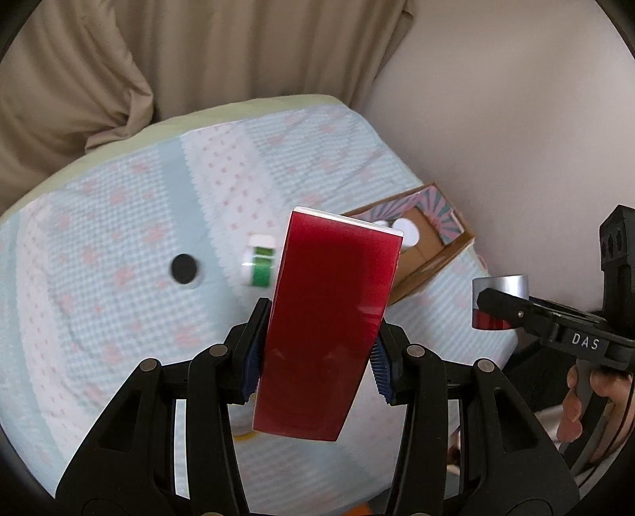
Operator: Report the depth value at the spot at pixel x=222, y=46. Report lengths in centimeters. Just the number.
Robot: 49.2
Operator: Report the depth value at the spot at pixel x=368, y=90. Report lengths in centimeters. Just the number.
Robot: 81.4
Operator: Report the depth value at the tall red carton at x=327, y=317. Report lengths in centimeters. Just the number.
Robot: 8.3
Operator: Report the depth value at the spot at pixel x=367, y=253. Report lengths in centimeters. Just the number.
Robot: 8.2
